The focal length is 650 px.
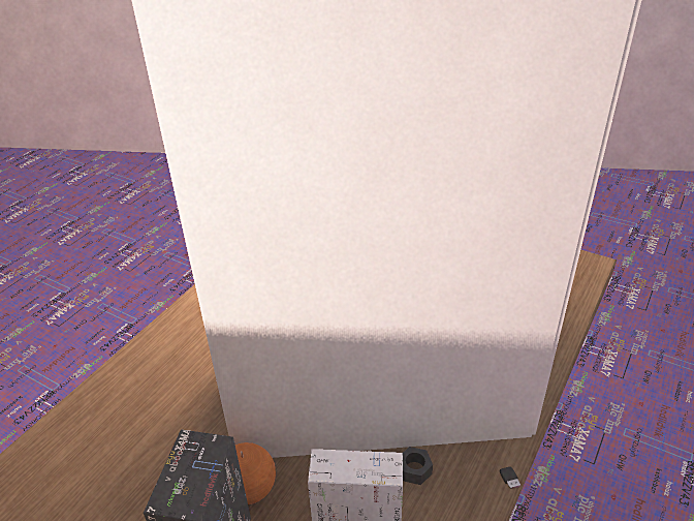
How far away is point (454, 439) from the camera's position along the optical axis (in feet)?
2.830

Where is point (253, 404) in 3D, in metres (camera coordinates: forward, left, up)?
(0.786, 0.113, -0.175)

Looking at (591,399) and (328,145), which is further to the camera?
(591,399)

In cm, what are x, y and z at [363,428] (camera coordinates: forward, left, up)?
(83.2, -2.0, -21.4)

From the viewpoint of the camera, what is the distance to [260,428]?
2.675ft

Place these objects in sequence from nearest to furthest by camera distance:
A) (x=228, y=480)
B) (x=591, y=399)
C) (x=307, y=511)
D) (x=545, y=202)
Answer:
(x=545, y=202), (x=228, y=480), (x=307, y=511), (x=591, y=399)

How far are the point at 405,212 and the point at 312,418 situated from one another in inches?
12.51

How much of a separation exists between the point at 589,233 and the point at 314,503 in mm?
2353

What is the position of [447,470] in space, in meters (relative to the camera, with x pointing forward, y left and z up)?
(0.834, -0.128, -0.268)

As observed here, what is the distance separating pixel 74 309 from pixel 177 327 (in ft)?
5.197

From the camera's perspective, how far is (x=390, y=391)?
79.2 cm

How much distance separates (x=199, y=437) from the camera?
2.252ft

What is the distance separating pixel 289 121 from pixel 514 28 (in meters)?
0.199

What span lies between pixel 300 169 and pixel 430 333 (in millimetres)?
258

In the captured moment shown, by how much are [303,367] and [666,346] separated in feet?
6.085

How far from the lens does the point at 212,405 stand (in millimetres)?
925

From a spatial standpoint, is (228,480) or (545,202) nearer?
(545,202)

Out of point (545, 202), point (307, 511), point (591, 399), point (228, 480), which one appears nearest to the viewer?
point (545, 202)

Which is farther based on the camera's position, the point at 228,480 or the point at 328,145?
the point at 228,480

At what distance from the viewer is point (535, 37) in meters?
0.537

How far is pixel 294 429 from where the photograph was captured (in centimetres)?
82.2

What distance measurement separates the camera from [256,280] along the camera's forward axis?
0.668 meters

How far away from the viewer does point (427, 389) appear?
0.795 m
